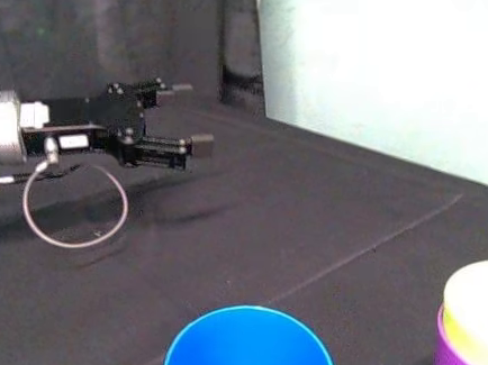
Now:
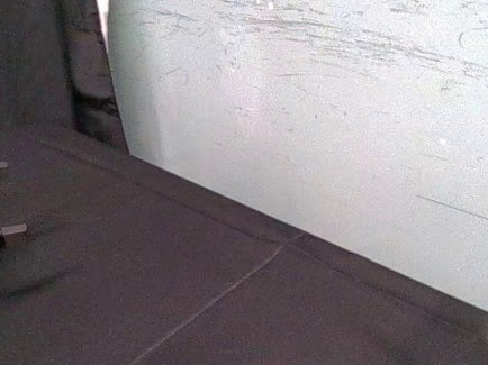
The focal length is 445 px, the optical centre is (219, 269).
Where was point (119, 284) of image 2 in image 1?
[285, 218]
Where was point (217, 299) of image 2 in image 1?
[393, 235]
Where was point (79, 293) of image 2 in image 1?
[245, 222]
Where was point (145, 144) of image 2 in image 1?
hidden
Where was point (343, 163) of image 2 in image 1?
out of view
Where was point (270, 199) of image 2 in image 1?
hidden
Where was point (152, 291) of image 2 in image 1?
[321, 225]
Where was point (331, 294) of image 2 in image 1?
out of view
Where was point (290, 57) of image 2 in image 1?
[458, 24]
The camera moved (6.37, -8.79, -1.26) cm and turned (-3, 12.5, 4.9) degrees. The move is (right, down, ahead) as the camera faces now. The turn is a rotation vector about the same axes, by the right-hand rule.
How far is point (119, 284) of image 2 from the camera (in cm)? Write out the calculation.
In image 1: (285, 218)
Lens distortion: small
Corrected for the turn = (285, 218) rotated by (3, -12.5, -4.9) degrees = (182, 193)
Parallax in y = 193 - 284 = -91 px
Pixels from centre = 193 - 269 = -76 px
Depth = (focal length * move down - pixels from centre * move ahead) / parallax = (445 * (-8.79) - (-76) * (-1.26)) / (-91) = (-3911.55 - 95.76) / (-91) = -4007.31 / (-91) = 44.0 cm
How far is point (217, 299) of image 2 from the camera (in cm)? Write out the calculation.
In image 1: (393, 235)
Lens distortion: small
Corrected for the turn = (393, 235) rotated by (3, -12.5, -4.9) degrees = (285, 204)
Parallax in y = 204 - 299 = -95 px
Pixels from centre = 204 - 269 = -65 px
Depth = (focal length * move down - pixels from centre * move ahead) / parallax = (445 * (-8.79) - (-65) * (-1.26)) / (-95) = (-3911.55 - 81.9) / (-95) = -3993.45 / (-95) = 42.0 cm
